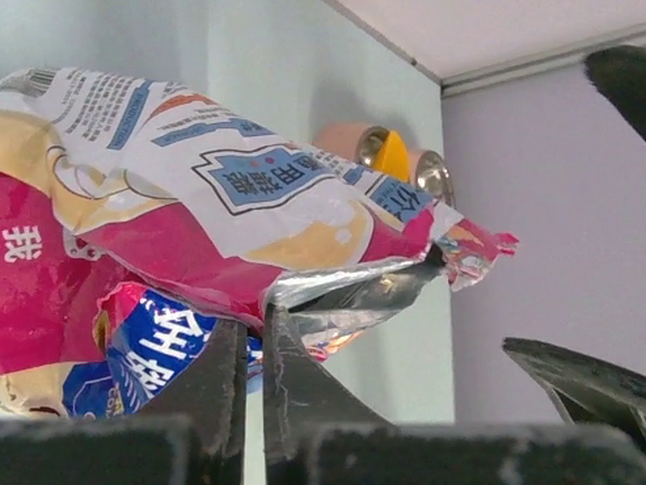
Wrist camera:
Prompt: how far away is the bag @ (102, 207) from the camera in this shot
1. 18 cm 2. 9 cm
Response: 1

Prompt: The point at (202, 414) — depth?
1. 8 cm 2. 5 cm
Response: 1

Prompt: Figure out whether the point at (51, 325) or the point at (383, 434) is nearer the camera.
1. the point at (51, 325) 2. the point at (383, 434)
Response: 2

